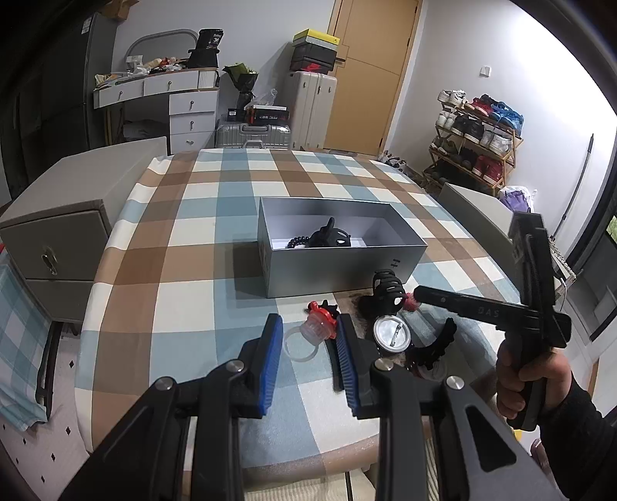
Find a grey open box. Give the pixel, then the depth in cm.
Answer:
(339,266), 23.2 cm

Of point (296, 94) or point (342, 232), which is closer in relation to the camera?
point (342, 232)

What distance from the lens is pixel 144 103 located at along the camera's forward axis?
1.242 metres

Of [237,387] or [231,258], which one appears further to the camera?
[231,258]

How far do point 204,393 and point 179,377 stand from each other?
0.132 metres

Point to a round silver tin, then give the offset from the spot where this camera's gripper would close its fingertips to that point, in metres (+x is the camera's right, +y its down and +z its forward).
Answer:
[391,334], offset (0.081, 0.035, 0.084)

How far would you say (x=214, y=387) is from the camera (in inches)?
2.54

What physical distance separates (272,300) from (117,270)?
0.195m

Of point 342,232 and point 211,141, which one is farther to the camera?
point 211,141

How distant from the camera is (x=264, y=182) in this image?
1.417ft

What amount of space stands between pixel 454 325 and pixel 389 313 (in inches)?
3.60

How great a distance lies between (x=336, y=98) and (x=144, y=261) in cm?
226.7

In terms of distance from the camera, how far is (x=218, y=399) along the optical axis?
6.0 centimetres

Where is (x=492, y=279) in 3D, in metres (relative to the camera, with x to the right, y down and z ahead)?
(0.342, 0.030, 0.345)

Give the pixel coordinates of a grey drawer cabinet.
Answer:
(58, 247)

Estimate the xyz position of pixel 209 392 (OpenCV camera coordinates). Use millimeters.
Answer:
(-31, 41, 62)

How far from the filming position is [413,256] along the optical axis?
0.256 meters

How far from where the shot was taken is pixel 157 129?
1345 millimetres

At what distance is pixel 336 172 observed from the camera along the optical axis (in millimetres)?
542

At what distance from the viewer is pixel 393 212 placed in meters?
0.307
